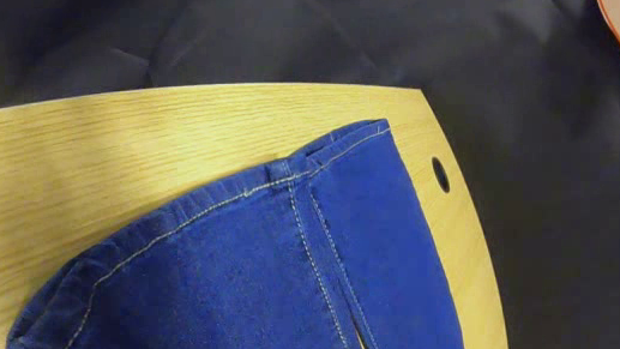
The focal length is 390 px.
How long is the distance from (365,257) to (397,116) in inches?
11.53

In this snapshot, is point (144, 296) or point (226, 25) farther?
point (226, 25)

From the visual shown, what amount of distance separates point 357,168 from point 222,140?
0.483 ft

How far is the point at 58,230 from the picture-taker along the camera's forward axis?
0.121m

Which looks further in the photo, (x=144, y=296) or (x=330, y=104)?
(x=330, y=104)

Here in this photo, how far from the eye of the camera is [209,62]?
0.688m

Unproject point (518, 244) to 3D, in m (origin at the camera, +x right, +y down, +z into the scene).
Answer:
(0.414, 0.125, 0.659)

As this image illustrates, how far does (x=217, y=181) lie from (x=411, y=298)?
22.7cm

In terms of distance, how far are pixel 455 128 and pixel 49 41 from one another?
74.9cm

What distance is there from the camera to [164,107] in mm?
192

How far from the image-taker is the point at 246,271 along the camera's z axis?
0.190 metres

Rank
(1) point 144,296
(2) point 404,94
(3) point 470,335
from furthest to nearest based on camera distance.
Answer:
(2) point 404,94
(3) point 470,335
(1) point 144,296

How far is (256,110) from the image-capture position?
0.254 m

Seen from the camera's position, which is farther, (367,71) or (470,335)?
(367,71)

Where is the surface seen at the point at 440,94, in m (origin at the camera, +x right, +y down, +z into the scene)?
(0.254, -0.176, 0.692)

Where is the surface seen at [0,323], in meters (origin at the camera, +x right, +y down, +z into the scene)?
(-0.101, 0.055, 0.088)

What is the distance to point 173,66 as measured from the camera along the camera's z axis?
0.690 m

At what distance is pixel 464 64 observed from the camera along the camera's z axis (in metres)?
0.638

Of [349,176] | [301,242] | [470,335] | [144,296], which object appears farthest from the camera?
[470,335]

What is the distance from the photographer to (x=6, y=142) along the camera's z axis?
117 millimetres

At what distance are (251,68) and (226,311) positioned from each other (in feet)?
2.010

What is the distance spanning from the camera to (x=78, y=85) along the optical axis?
68.5 centimetres

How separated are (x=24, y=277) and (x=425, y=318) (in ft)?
1.106
